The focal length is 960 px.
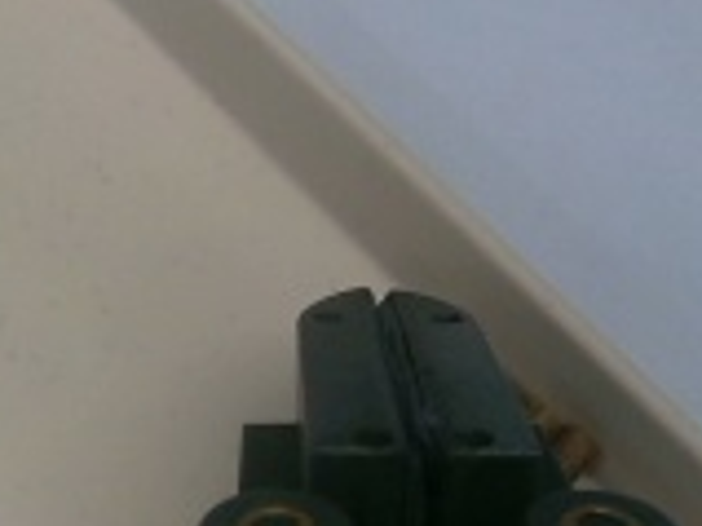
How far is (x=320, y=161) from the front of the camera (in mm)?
123

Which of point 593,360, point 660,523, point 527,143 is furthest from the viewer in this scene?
point 527,143

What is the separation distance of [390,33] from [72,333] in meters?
0.07

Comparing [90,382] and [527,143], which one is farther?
[527,143]

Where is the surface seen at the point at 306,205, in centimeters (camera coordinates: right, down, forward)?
(-0.6, -0.7, 12.6)

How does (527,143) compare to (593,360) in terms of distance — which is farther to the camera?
(527,143)

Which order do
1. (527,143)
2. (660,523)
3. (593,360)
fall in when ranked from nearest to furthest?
1. (660,523)
2. (593,360)
3. (527,143)

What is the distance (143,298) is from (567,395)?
2.05 inches

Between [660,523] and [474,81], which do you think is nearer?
[660,523]

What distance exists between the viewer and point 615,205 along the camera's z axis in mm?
134

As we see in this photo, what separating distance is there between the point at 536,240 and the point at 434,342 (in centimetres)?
3.9

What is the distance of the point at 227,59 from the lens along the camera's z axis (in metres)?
0.13

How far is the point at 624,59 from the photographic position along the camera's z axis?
145 mm

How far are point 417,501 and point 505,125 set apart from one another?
0.07 metres

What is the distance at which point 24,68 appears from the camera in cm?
13.2

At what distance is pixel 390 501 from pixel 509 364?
37 millimetres

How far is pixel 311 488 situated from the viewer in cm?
7.5

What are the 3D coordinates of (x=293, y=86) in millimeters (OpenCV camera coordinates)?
(-7, -22, 123)

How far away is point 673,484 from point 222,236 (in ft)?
0.20

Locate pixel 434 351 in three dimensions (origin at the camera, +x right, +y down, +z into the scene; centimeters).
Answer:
(0.8, 0.9, 9.3)

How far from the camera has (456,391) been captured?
0.271ft

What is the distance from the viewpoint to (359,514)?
75 mm

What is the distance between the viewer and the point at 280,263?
0.399ft
